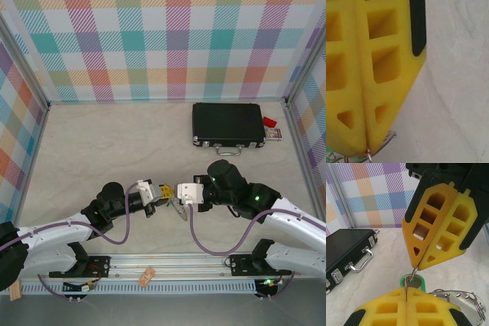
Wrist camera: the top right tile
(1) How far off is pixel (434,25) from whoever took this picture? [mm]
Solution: 486
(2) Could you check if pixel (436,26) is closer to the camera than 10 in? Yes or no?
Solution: No.
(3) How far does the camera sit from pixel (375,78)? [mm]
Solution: 104
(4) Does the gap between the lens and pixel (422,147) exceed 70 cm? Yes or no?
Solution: No.
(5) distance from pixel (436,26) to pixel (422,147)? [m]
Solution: 0.193
